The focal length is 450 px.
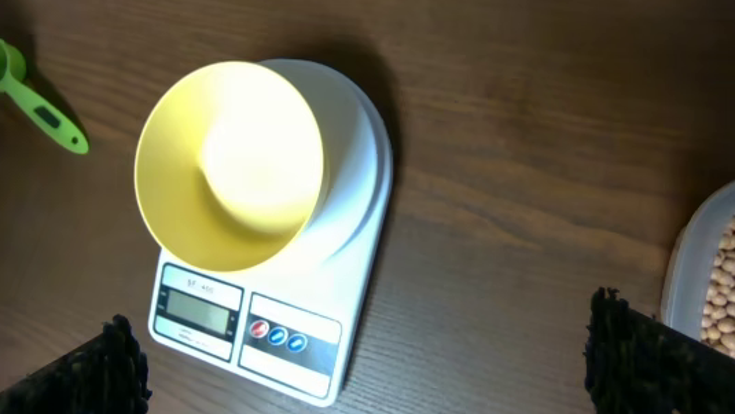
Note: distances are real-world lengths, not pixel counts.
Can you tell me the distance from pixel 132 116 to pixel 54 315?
181 mm

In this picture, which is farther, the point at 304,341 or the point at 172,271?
the point at 172,271

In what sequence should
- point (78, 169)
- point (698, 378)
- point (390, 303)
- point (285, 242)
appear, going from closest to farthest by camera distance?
1. point (698, 378)
2. point (285, 242)
3. point (390, 303)
4. point (78, 169)

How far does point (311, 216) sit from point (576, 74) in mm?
192

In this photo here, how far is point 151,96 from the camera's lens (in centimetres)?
35.5

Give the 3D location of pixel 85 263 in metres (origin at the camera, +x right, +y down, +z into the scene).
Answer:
(-0.235, 0.047, 0.362)

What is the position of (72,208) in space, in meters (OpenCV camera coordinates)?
(-0.252, 0.001, 0.368)

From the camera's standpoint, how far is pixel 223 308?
1.016 ft

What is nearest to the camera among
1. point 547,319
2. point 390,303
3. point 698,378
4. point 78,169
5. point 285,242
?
point 698,378

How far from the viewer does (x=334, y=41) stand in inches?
12.65

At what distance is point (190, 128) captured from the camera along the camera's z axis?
27.7 centimetres

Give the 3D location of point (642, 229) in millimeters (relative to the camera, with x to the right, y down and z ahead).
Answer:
(165, 13, 272)

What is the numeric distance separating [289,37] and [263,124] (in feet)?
0.293

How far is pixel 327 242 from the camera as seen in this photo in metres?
0.278

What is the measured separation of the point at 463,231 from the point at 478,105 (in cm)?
8.4

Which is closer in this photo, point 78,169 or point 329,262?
point 329,262

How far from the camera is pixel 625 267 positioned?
27.3 centimetres

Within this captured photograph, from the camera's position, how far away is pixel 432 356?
29.6 cm

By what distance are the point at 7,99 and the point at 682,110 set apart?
535 millimetres

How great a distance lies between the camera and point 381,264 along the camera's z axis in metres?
0.306

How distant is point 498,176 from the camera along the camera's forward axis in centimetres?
29.2

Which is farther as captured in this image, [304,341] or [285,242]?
[304,341]

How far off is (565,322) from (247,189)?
215 mm
